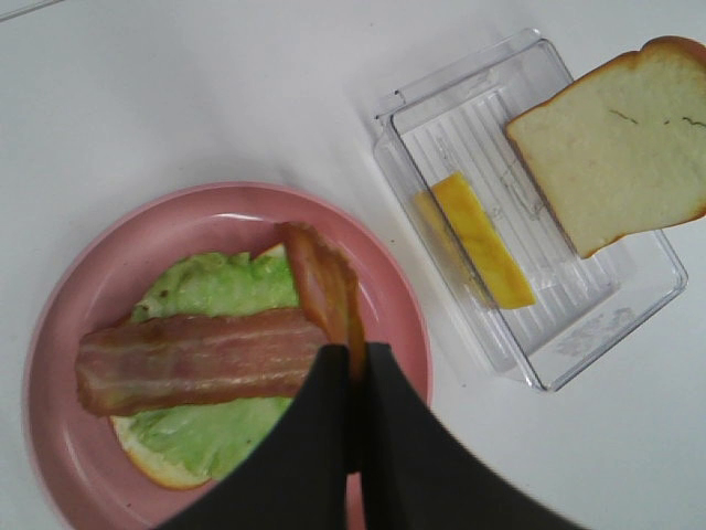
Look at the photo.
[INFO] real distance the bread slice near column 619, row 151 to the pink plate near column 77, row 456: 13.4 in
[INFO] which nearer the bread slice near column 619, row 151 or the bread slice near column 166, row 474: The bread slice near column 166, row 474
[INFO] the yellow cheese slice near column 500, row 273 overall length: 3.1 in
